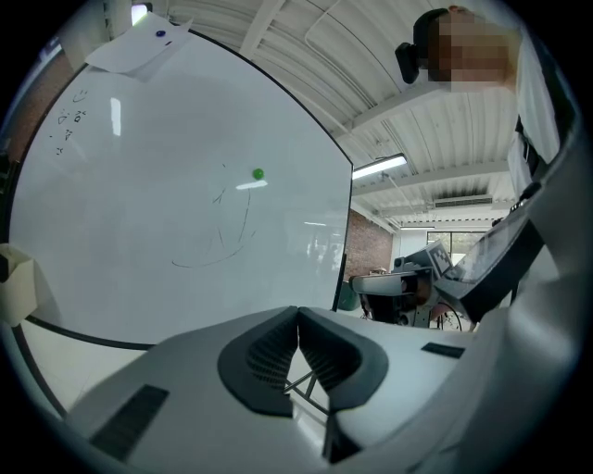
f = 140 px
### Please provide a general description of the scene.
The view, taken through a wide-angle lens, shows a gripper with dark, ribbed jaws in front of a large whiteboard bearing faint marker lines. A person wearing a dark device on the head appears at the upper right, beneath a white ceiling with beams and a lit light fixture. Various pieces of equipment and a window are visible in the background on the right.

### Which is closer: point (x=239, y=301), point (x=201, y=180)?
point (x=201, y=180)

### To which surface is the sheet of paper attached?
The whiteboard.

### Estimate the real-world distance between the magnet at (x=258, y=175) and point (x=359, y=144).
226.7 cm

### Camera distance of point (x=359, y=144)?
189.7 cm

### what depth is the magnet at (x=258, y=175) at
38.9 cm

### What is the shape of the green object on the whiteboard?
The green object is round.

